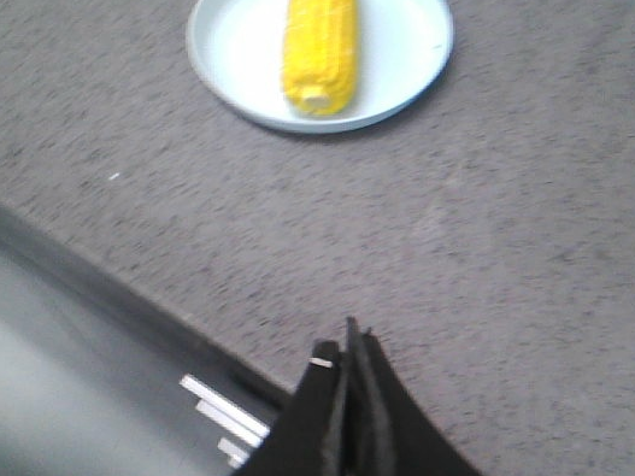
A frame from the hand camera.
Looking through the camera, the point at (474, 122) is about 0.399m away.
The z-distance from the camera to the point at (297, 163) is 0.380m.
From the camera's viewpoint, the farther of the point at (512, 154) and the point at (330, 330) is the point at (512, 154).
